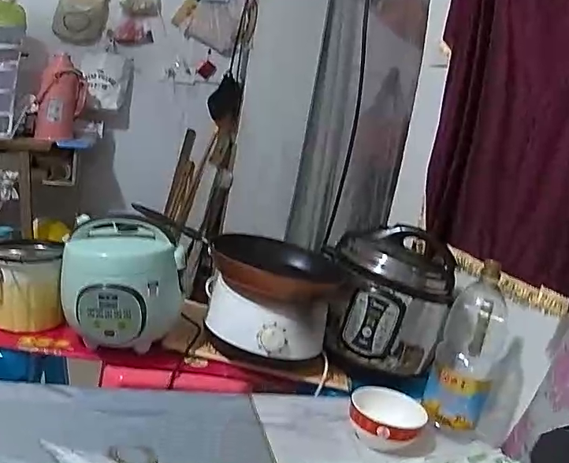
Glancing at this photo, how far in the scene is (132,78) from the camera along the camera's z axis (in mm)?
2151

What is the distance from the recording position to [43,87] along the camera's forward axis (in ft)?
5.711

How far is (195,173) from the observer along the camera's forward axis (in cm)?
229.2

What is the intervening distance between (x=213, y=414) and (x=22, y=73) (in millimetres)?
1991

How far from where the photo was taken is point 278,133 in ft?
7.252

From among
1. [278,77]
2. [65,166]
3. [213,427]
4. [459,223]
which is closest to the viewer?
[213,427]

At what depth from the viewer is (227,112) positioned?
87.62 inches

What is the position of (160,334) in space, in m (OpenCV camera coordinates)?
(-0.211, 0.173, 0.795)

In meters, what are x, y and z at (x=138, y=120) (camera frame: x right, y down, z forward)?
(-0.661, -0.553, 2.209)

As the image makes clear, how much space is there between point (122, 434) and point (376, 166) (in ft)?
6.679

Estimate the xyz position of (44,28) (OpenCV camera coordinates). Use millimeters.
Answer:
(-1039, -1032, 1966)

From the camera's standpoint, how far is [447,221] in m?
1.047

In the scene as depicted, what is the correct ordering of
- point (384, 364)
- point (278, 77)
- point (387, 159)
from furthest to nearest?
1. point (387, 159)
2. point (278, 77)
3. point (384, 364)

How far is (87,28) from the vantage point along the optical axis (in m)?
2.002

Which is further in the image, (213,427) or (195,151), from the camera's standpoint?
(195,151)

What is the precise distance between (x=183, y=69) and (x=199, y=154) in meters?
0.425

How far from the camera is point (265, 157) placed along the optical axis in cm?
222.4

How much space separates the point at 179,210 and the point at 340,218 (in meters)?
0.766

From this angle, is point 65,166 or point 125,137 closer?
point 65,166

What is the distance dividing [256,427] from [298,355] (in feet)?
0.654

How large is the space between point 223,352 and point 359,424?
294mm

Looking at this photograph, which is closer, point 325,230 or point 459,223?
point 459,223

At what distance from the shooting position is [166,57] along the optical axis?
7.117ft
